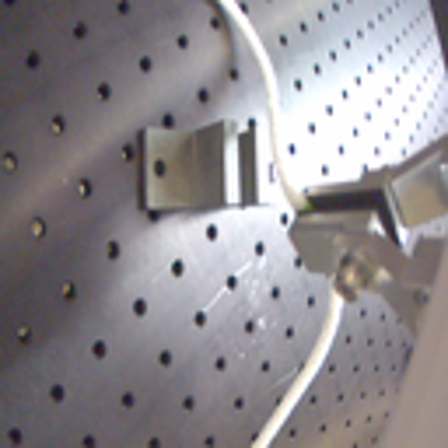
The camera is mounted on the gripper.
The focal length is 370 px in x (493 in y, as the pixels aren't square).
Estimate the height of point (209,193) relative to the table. Its height is 1.6 centimetres.
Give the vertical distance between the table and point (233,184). Its height is 2.8 centimetres.
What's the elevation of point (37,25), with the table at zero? It's 0.0 centimetres up.
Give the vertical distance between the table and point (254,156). It's 2.6 centimetres up.
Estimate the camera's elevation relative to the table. It's 15.8 centimetres up.
